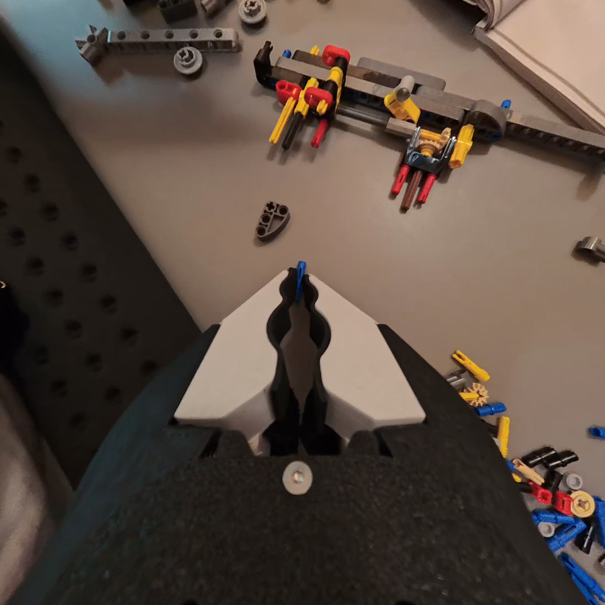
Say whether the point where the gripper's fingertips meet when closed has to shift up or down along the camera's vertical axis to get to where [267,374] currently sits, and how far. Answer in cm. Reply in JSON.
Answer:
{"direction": "down", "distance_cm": 3.7}

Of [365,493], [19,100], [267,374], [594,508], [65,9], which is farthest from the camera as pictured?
[65,9]

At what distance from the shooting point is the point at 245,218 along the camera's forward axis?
160mm

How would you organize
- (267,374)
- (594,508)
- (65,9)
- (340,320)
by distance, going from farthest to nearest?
(65,9) > (594,508) > (340,320) > (267,374)

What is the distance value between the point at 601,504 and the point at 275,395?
191 mm

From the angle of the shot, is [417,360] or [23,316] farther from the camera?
[23,316]

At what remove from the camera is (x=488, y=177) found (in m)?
0.153

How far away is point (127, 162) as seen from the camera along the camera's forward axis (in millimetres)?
166

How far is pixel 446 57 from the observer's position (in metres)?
0.160

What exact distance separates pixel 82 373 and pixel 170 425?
4.45 inches

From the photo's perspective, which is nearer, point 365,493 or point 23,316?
point 365,493

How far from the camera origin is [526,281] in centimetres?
14.7

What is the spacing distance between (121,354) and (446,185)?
21.0 cm

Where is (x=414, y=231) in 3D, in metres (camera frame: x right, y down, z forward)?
(0.067, -0.043, 0.153)

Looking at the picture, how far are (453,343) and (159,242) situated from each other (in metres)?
0.189

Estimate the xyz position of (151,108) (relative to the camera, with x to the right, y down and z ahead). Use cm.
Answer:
(-10.0, -12.9, 16.9)

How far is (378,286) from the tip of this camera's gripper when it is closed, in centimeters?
4.7

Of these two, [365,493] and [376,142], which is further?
[376,142]

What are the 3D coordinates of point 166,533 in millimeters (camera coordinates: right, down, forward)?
(-23, 39, 43)

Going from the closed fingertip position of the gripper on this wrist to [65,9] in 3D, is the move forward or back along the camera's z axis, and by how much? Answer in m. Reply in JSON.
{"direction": "forward", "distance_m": 0.025}

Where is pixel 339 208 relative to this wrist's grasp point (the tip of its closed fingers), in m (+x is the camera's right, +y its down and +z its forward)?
(0.024, -0.043, 0.005)

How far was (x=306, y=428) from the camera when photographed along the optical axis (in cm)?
14.7

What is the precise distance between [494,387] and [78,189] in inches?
10.48

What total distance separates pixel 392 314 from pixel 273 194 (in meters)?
0.104

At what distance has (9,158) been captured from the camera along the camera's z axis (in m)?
0.149

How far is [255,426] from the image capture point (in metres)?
0.069

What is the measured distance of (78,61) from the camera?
174 millimetres
